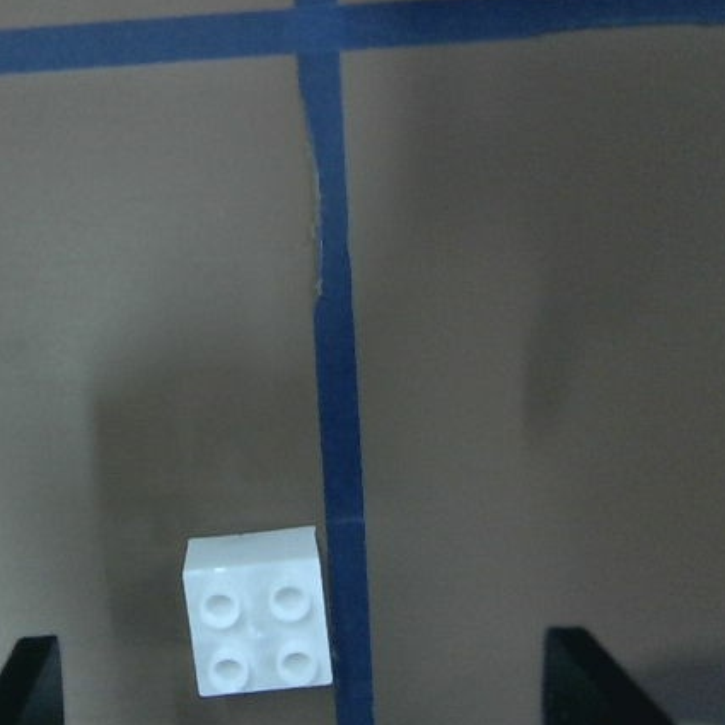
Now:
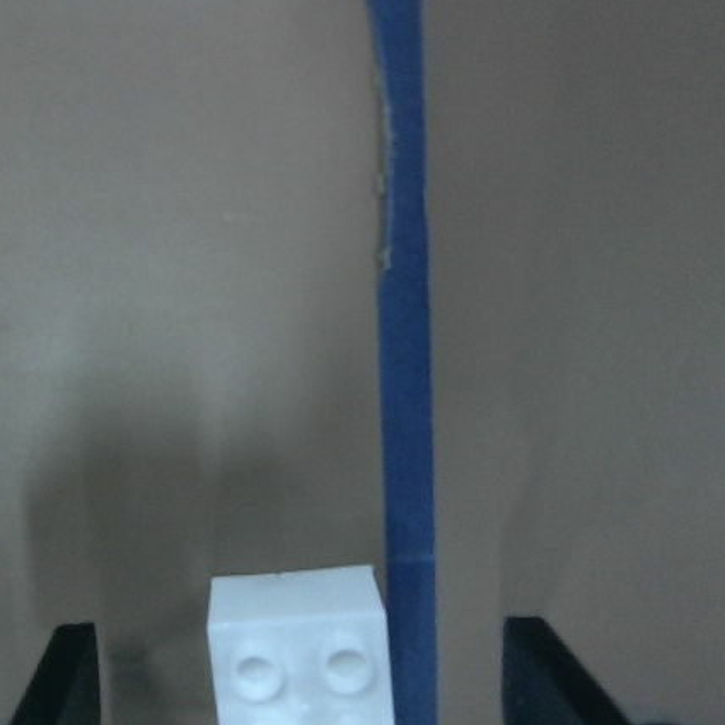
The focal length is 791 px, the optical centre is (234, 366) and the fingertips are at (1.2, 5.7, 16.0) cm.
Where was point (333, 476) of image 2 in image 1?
[283, 456]
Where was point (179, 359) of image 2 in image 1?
[161, 366]
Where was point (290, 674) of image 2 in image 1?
[247, 608]
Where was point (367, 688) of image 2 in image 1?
[306, 617]
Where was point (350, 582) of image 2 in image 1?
[296, 538]
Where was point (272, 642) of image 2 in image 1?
[233, 584]
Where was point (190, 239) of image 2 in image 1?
[168, 275]
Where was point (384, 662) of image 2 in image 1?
[319, 597]
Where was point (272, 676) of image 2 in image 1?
[232, 610]
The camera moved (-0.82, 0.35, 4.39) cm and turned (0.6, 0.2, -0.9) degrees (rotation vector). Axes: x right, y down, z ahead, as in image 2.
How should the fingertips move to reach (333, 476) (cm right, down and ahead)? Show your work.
Same point in image 1: (283, 456)
Lens distortion: small
Without the rotation = (283, 456) rotated by (-0.6, -0.2, 0.9) degrees = (279, 465)
Disparity in x = 279 - 333 = -54 px
Pixels from centre = 279 - 234 = 45 px
Depth = (focal length * move right - pixels from centre * move ahead) / disparity = (791 * (-0.82) - 45 * 4.39) / (-54) = (-648.62 - 197.55) / (-54) = -846.17 / (-54) = 15.7 cm
Right of the camera = (x - centre x) * depth / focal length = (333 - 234) * 15.7 / 791 = 2.0 cm
Down from the camera = (y - centre y) * depth / focal length = (476 - 366) * 15.7 / 791 = 2.2 cm
From the fingertips = (right, down, depth) - fingertips = (2.0, 2.2, 15.7) - (1.2, 5.7, 16.0) = (0.8, -3.5, -0.3) cm
Between the fingers? no
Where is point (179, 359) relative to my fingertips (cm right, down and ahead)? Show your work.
Same point in image 1: (161, 366)
Lens distortion: small
Without the rotation = (161, 366) rotated by (-0.6, -0.2, 0.9) degrees = (158, 373)
Disparity in x = 158 - 179 = -21 px
Pixels from centre = 158 - 234 = -76 px
Depth = (focal length * move right - pixels from centre * move ahead) / disparity = (791 * (-0.82) - (-76) * 4.39) / (-21) = (-648.62 - (-333.64)) / (-21) = -314.98 / (-21) = 15.0 cm
Right of the camera = (x - centre x) * depth / focal length = (179 - 234) * 15.0 / 791 = -1.0 cm
Down from the camera = (y - centre y) * depth / focal length = (359 - 366) * 15.0 / 791 = -0.1 cm
From the fingertips = (right, down, depth) - fingertips = (-1.0, -0.1, 15.0) - (1.2, 5.7, 16.0) = (-2.2, -5.8, -1.0) cm
Between the fingers? no
